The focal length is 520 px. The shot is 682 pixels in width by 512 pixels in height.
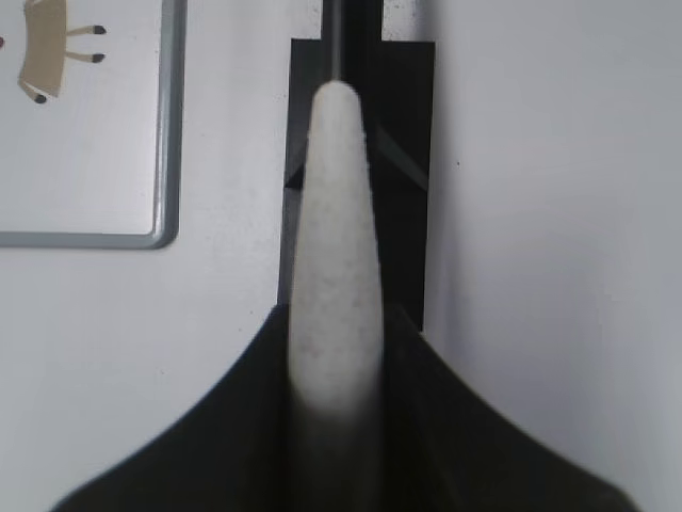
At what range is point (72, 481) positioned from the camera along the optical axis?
28.8 centimetres

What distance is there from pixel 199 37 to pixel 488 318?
220 mm

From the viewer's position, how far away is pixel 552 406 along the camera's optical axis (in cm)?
27.7

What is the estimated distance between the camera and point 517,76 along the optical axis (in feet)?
0.93

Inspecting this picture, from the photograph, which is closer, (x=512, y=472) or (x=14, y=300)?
(x=512, y=472)

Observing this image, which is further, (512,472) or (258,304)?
(258,304)

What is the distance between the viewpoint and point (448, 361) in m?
0.28

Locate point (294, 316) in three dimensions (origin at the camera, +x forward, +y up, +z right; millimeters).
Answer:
(98, -15, -9)

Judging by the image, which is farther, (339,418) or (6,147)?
(6,147)

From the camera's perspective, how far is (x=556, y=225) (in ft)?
0.91

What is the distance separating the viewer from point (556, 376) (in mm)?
277

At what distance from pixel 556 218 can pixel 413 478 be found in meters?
0.24

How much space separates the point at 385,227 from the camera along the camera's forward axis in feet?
0.91

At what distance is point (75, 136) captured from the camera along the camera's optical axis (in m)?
0.29

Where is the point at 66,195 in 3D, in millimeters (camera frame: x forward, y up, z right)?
(286, 22, -150)

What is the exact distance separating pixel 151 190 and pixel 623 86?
25.8 cm

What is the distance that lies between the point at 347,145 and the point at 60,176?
0.761 feet
